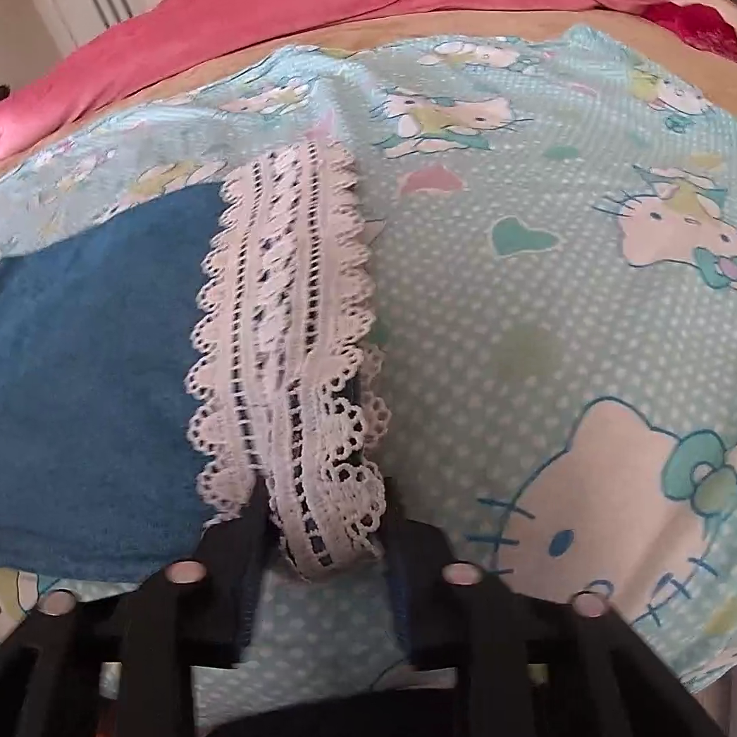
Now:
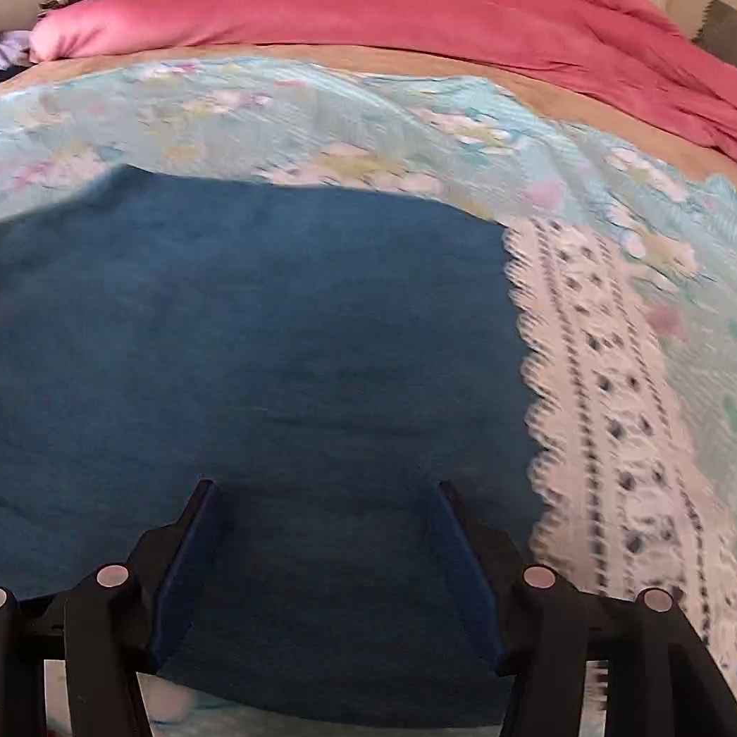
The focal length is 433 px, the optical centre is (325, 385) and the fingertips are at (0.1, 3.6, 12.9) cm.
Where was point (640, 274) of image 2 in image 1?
[406, 150]
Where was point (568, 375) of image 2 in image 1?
[234, 285]
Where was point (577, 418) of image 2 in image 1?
[232, 319]
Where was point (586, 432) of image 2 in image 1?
[236, 327]
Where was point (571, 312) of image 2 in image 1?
[258, 227]
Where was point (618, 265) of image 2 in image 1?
[329, 159]
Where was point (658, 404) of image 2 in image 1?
[314, 270]
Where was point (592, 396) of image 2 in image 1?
[249, 292]
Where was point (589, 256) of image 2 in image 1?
[296, 167]
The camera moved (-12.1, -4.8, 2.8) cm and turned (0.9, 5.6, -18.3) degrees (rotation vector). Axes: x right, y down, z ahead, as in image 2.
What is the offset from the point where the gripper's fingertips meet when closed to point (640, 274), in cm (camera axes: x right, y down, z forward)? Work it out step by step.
Same point in image 1: (406, 150)
Lens distortion: too large to triangulate
Depth by eye ~ 19.7 cm
Right of the camera ~ 18.3 cm
Down from the camera ~ -6.4 cm
Offset = (right, down, depth) - fingertips = (18.3, -6.4, 19.7) - (0.1, 3.6, 12.9) = (18.2, -10.0, 6.8) cm
If I closed now, would that point be between the fingertips? no
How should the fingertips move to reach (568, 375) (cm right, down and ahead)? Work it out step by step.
Same point in image 1: (234, 285)
Lens distortion: too large to triangulate
Depth by eye ~ 13.4 cm
Right of the camera ~ 8.5 cm
Down from the camera ~ -0.3 cm
Offset = (right, down, depth) - fingertips = (8.5, -0.3, 13.4) - (0.1, 3.6, 12.9) = (8.4, -3.9, 0.5) cm
If I closed now, would that point be between the fingertips? no
